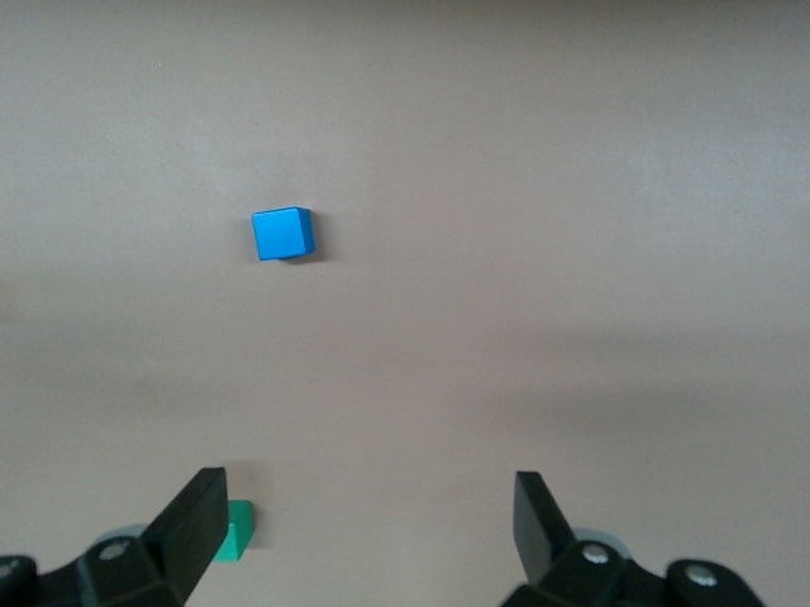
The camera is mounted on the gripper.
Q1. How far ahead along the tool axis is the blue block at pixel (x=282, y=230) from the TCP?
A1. 13.9in more.

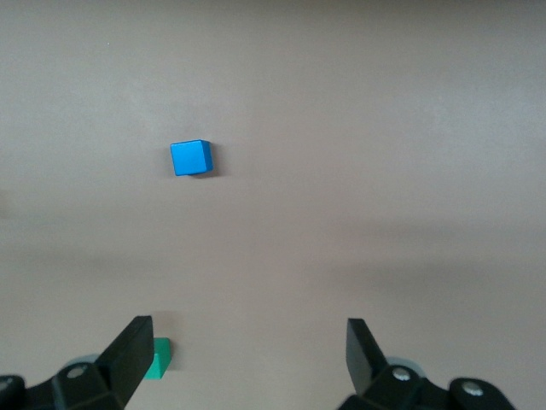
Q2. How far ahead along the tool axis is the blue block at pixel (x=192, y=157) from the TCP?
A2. 13.9in more.

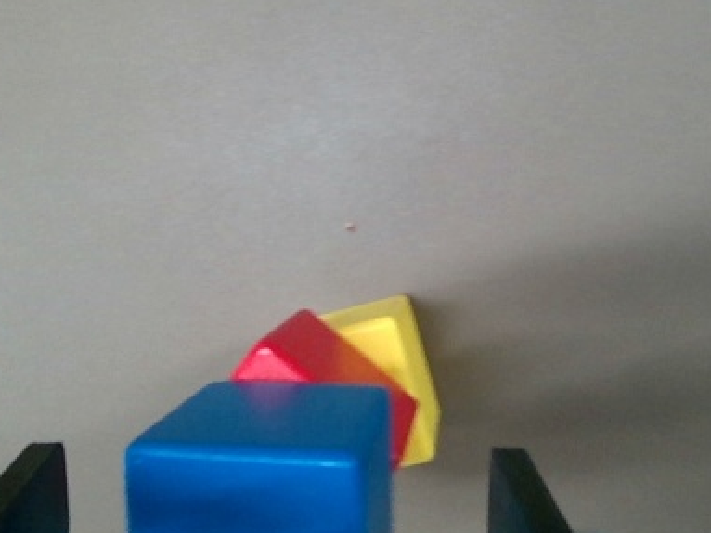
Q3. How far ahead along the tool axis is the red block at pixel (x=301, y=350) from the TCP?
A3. 1.8in more.

